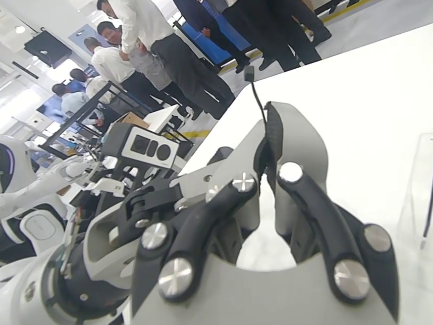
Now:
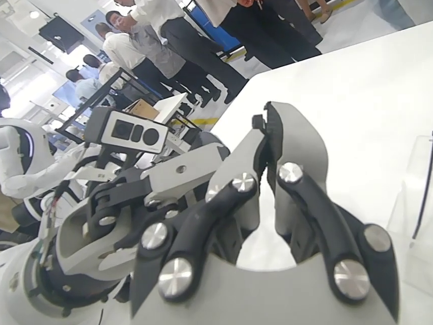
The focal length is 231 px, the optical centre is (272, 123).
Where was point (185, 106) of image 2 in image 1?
[175, 119]
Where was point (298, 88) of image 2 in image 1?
[293, 95]
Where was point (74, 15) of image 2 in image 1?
[62, 30]
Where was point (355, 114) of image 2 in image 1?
[353, 117]
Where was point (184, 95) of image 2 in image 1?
[175, 108]
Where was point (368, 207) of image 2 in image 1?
[374, 210]
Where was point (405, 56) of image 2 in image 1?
[399, 60]
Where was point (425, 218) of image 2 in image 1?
out of view
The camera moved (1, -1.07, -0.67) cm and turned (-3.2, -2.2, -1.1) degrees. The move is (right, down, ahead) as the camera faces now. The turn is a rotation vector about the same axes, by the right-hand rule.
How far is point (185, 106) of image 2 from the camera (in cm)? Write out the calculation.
In image 1: (175, 119)
Lens distortion: small
With the camera's turn undone = (175, 119) rotated by (3.2, 2.2, 1.1) degrees = (185, 104)
Parallax in y = 104 − 106 = -2 px, too small to triangulate
Depth by eye ≈ 279.6 cm
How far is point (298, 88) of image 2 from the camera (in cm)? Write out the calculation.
In image 1: (293, 95)
Lens distortion: small
With the camera's turn undone = (293, 95) rotated by (3.2, 2.2, 1.1) degrees = (303, 82)
Parallax in y = 82 − 88 = -6 px, too small to triangulate
Depth by eye ≈ 48.7 cm
